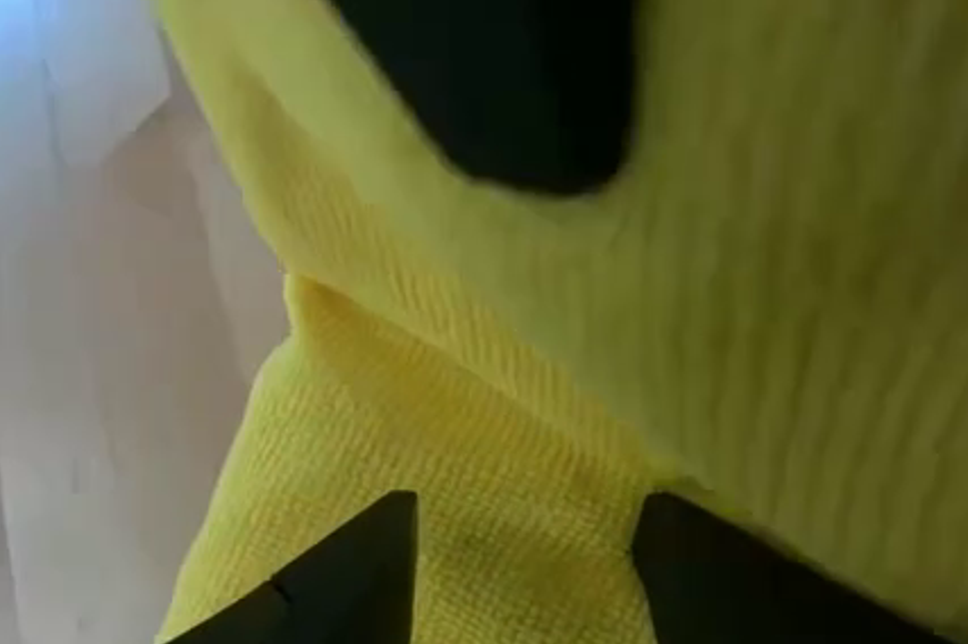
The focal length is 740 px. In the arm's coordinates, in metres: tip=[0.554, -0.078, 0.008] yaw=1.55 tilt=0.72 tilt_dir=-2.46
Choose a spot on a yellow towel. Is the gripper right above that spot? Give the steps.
Yellow towel: pixel (518, 640)
Going straight down, the gripper lands at: (561, 524)
Gap right in the image ≈ -0.007 m
Gap up in the image ≈ -0.018 m
Image right, in the arm's axes = (cos(yaw), sin(yaw)) = (cos(1.55), sin(1.55)) = (0.021, 1.000)
Image up, in the arm's axes = (-sin(yaw), cos(yaw)) = (-1.000, 0.021)
Move = gap right × image right + gap up × image up = -0.007 × (0.021, 1.000) + (-0.018) × (-1.000, 0.021) = (0.018, -0.007) m
Goal = tip + move = (0.554, -0.078) + (0.018, -0.007) = (0.572, -0.085) m
Distance to move = √(0.018² + (-0.007)²) = 0.019 m
Lined up (within 0.02 m)? 0.019 < 0.02, so yes
